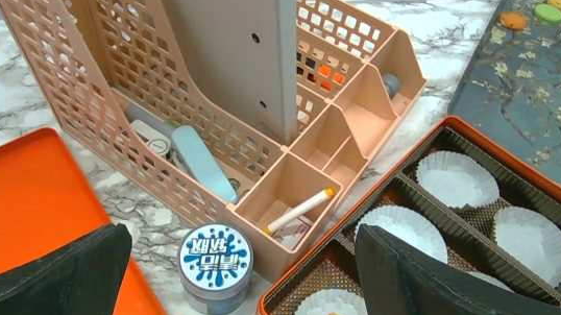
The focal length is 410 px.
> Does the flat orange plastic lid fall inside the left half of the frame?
yes
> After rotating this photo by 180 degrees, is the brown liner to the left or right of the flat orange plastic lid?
left
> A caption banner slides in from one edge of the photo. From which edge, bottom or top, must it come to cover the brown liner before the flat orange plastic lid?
bottom
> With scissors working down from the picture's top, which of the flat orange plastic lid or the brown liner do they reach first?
the flat orange plastic lid
